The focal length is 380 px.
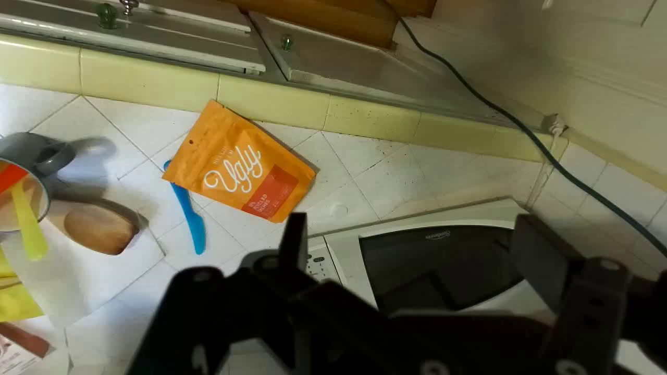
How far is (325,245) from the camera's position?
0.630 metres

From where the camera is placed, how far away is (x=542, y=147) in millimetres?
738

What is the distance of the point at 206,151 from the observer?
1.615 ft

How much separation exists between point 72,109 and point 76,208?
13.6 cm

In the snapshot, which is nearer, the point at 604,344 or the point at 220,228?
the point at 604,344

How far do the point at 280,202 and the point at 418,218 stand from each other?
0.906 feet

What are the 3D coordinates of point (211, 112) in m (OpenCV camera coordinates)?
(-0.156, -0.097, 0.479)

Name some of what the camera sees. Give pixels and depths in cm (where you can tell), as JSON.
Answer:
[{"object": "cable", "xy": [500, 112]}, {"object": "orange pouch", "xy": [242, 166], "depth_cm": 52.0}, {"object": "blue knife", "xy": [190, 219], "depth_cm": 59.3}]

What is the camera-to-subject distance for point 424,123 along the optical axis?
625 millimetres

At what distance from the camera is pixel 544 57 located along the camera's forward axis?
0.819 metres

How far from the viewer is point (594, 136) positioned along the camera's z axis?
0.714m

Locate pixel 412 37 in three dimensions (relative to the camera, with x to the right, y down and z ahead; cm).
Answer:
(25.7, -50.9, 128.2)

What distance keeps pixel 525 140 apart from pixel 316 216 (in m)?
0.413

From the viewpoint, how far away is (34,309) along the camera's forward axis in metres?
0.560

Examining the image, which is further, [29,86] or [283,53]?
[283,53]

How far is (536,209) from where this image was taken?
2.717ft

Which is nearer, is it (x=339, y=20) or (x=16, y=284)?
(x=16, y=284)

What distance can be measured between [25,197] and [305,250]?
17.89 inches
